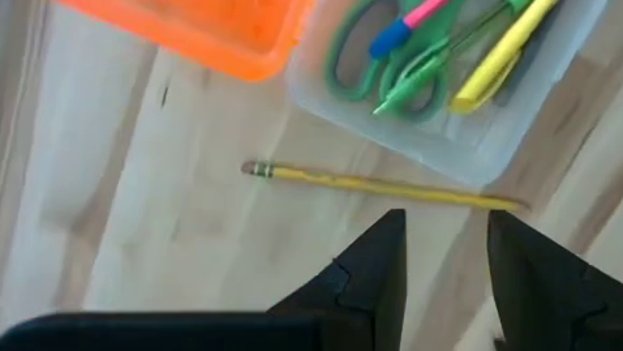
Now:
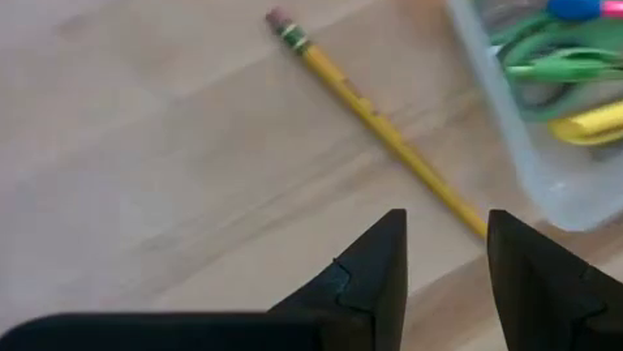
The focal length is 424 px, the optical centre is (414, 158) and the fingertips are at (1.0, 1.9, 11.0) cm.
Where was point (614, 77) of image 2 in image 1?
[469, 44]
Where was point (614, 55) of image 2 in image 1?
[447, 39]
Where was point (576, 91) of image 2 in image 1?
[442, 80]
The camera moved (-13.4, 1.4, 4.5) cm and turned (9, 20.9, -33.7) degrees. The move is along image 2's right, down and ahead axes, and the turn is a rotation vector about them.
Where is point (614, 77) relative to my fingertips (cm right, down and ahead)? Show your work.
Match in image 1: (469, 44)
Lens distortion: small
Corrected for the turn = (469, 44) rotated by (-9, -20.9, 33.7) degrees = (356, 114)
Disparity in x = 356 - 614 = -258 px
Pixels from centre = 356 - 414 = -58 px
Depth = (focal length * move right - pixels from centre * move ahead) / disparity = (424 * (-13.4) - (-58) * 4.5) / (-258) = (-5681.6 - (-261)) / (-258) = -5420.6 / (-258) = 21.0 cm
Right of the camera = (x - centre x) * depth / focal length = (614 - 414) * 21.0 / 424 = 9.9 cm
Down from the camera = (y - centre y) * depth / focal length = (77 - 158) * 21.0 / 424 = -4.0 cm
From the fingertips = (right, down, depth) - fingertips = (9.9, -4.0, 21.0) - (1.0, 1.9, 11.0) = (8.9, -5.9, 10.0) cm
If I closed now, would that point be between the fingertips? no
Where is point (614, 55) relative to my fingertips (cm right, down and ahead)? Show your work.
Match in image 1: (447, 39)
Lens distortion: small
Corrected for the turn = (447, 39) rotated by (-9, -20.9, 33.7) degrees = (341, 97)
Disparity in x = 341 - 614 = -273 px
Pixels from centre = 341 - 414 = -73 px
Depth = (focal length * move right - pixels from centre * move ahead) / disparity = (424 * (-13.4) - (-73) * 4.5) / (-273) = (-5681.6 - (-328.5)) / (-273) = -5353.1 / (-273) = 19.6 cm
Right of the camera = (x - centre x) * depth / focal length = (614 - 414) * 19.6 / 424 = 9.2 cm
Down from the camera = (y - centre y) * depth / focal length = (55 - 158) * 19.6 / 424 = -4.8 cm
From the fingertips = (right, down, depth) - fingertips = (9.2, -4.8, 19.6) - (1.0, 1.9, 11.0) = (8.2, -6.7, 8.6) cm
If I closed now, would that point be between the fingertips? no
